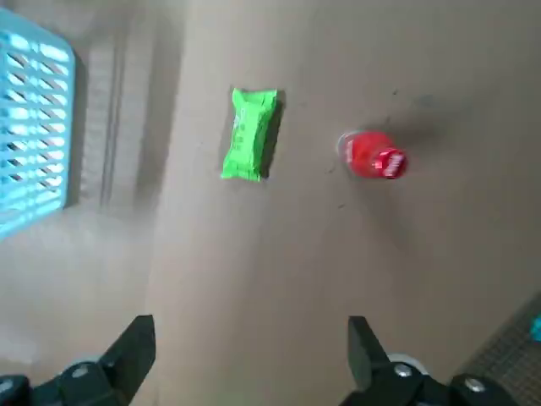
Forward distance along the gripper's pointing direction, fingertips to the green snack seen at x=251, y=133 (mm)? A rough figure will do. 288 mm
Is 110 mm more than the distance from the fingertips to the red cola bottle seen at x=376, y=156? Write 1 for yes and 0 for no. 0
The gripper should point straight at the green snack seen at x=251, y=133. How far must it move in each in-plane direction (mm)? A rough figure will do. Left 19 mm, up 115 mm
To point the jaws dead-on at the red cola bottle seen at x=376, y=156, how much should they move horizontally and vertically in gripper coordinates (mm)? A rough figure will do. Right 103 mm, up 82 mm
